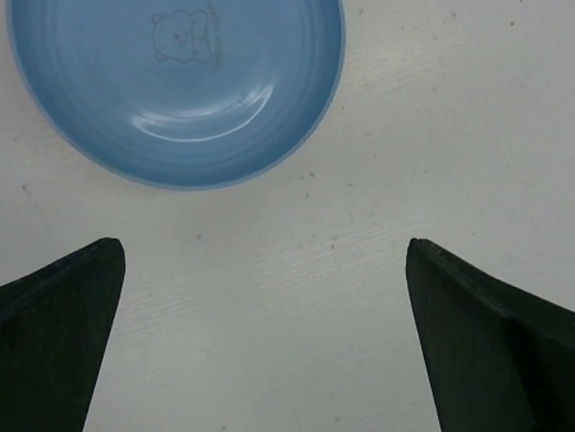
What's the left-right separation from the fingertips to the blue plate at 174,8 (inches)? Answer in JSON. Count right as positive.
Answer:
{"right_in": -2.4}
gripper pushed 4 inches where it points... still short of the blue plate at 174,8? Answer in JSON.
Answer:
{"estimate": true}
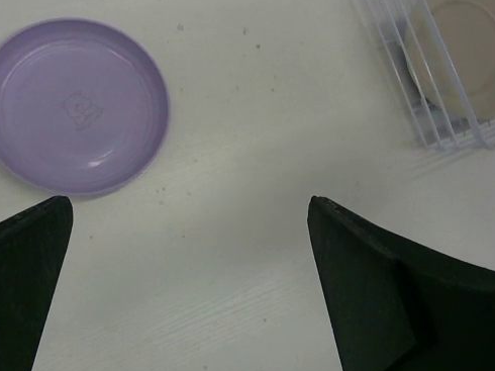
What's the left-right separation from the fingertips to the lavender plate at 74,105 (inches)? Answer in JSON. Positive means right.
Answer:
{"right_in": -5.4}
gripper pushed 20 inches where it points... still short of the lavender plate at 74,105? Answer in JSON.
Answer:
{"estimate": false}
